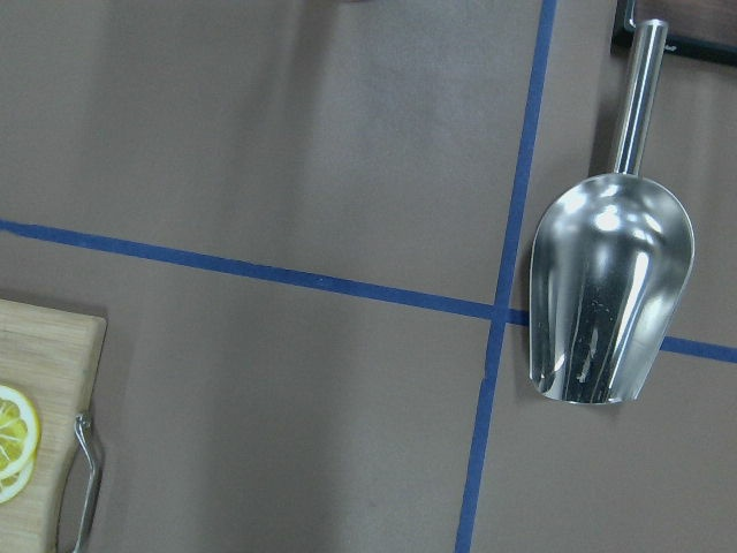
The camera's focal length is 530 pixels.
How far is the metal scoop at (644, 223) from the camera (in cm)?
32.0
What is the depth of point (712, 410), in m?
0.36
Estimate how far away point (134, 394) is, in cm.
35.7
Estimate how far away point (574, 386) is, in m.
0.34
